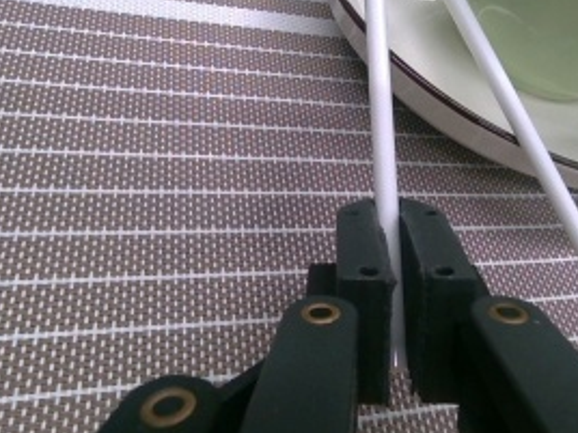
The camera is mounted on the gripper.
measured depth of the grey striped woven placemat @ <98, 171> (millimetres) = 132
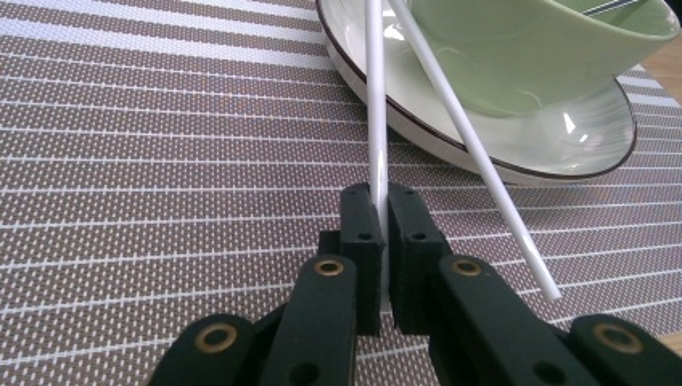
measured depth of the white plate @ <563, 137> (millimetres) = 191
